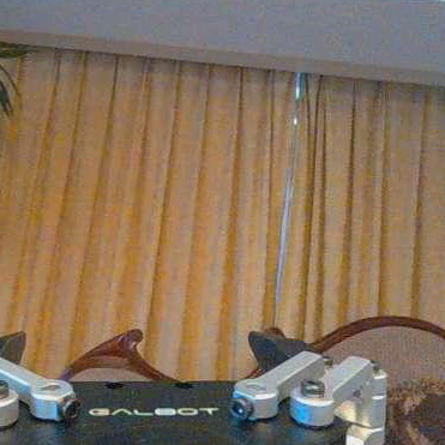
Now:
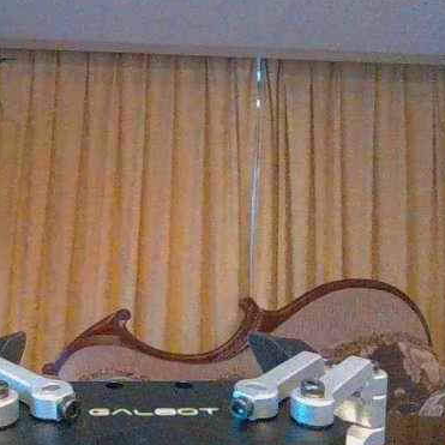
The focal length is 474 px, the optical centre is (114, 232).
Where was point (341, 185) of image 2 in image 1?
[381, 213]
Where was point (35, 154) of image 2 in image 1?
[53, 156]
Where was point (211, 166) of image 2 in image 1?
[241, 182]
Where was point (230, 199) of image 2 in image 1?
[259, 220]
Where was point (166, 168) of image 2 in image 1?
[191, 181]
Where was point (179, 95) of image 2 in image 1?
[211, 105]
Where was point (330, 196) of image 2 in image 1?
[368, 224]
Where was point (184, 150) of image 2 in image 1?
[212, 164]
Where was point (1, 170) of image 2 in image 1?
[16, 171]
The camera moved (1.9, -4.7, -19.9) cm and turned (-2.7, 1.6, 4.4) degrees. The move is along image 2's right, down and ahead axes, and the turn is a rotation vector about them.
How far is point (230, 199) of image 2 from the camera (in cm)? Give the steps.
Match in image 1: (259, 220)
Lens distortion: small
Without the rotation = (259, 220) rotated by (2.7, -1.6, -4.4) degrees = (243, 187)
Shift in x = 243 - 230 = 13 px
Pixels from centre = 243 - 114 = 129 px
Depth = (focal length * move right - pixels from centre * move ahead) / shift = (474 * 1.9 - 129 * (-19.9)) / 13 = (900.6 - (-2567.1)) / 13 = 3467.7 / 13 = 266.7 cm
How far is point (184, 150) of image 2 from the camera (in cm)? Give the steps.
Match in image 1: (212, 164)
Lens distortion: small
Without the rotation = (212, 164) rotated by (2.7, -1.6, -4.4) degrees = (193, 135)
Shift in y = 135 - 150 = -15 px
Pixels from centre = 135 - 232 = -97 px
Depth = (focal length * move down - pixels from centre * move ahead) / shift = (474 * (-4.7) - (-97) * (-19.9)) / (-15) = (-2227.8 - 1930.3) / (-15) = -4158.1 / (-15) = 277.2 cm
